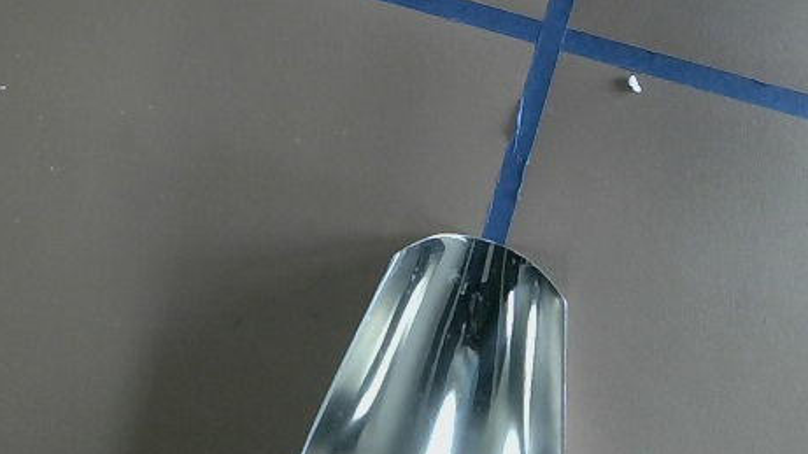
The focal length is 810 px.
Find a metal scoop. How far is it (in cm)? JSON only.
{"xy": [433, 451], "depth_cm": 30.5}
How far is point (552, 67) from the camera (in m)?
0.337
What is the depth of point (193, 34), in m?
0.339
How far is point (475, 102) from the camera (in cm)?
33.6
